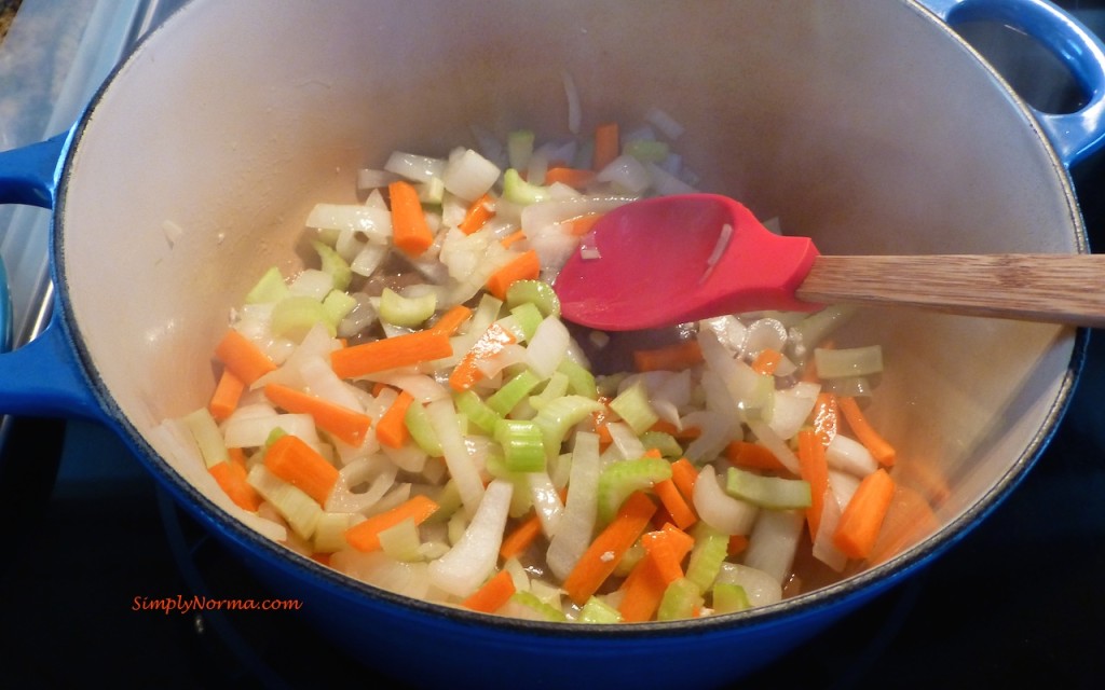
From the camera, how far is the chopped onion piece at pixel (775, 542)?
0.334 m

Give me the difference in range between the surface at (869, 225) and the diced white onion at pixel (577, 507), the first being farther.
0.067 m

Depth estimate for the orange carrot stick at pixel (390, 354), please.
0.356 m

